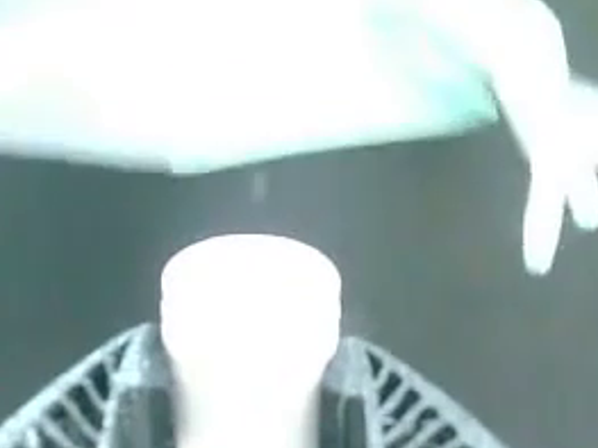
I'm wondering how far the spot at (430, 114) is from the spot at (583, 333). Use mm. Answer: 101 millimetres.
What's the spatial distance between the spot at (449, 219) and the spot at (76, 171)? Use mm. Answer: 147 millimetres.
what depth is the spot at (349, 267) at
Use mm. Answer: 374 millimetres.
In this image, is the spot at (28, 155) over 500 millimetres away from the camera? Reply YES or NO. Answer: NO.
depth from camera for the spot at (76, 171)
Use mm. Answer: 406 millimetres.
